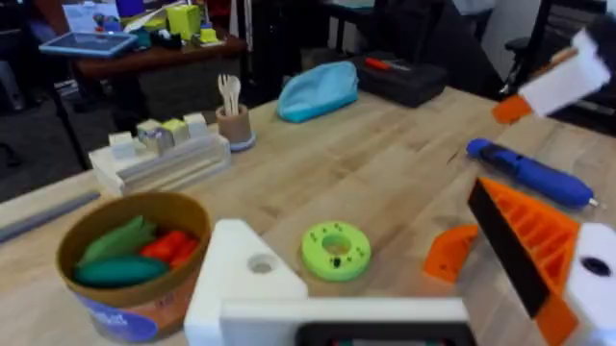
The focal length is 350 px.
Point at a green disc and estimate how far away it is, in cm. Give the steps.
Location: (334, 243)
Opposite edges: (302, 256), (370, 246)
Apparent span = sqrt((370 - 302)^2 + (256 - 246)^2) = 69 px
Physical span ≈ 8.8 cm
Depth = focal length * physical span / apparent span = 350 * 8.8 / 69 = 44.6 cm
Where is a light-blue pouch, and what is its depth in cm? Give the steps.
Location: (320, 91)
Opposite edges: (309, 70), (325, 113)
Apparent span = sqrt((325 - 309)^2 + (113 - 70)^2) = 46 px
Physical span ≈ 9.7 cm
Depth = focal length * physical span / apparent span = 350 * 9.7 / 46 = 73.8 cm
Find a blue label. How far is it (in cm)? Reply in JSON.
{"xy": [133, 328], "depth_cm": 32.7}
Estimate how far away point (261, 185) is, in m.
0.572
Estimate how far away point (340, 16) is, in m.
1.827
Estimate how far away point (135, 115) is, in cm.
147.8
